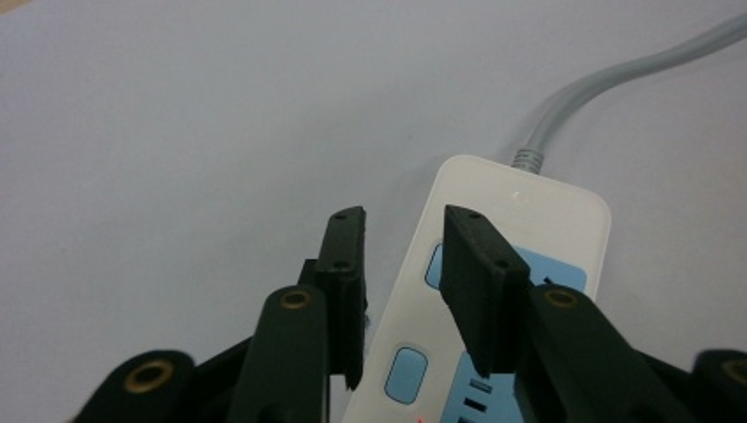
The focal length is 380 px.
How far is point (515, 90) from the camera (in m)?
0.208
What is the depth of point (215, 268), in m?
0.188
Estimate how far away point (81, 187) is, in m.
0.212
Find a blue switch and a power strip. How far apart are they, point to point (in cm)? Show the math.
Blue switch: pixel (411, 362), depth ≈ 13.8 cm
Power strip: pixel (421, 386), depth ≈ 13.5 cm
Gap in the image plane ≈ 0.8 cm
Depth gap = 13.8 - 13.5 = 0.3 cm
Straight-line distance = sqrt(gap in the image plane^2 + depth gap^2) = sqrt(0.8^2 + 0.3^2) = 0.9 cm
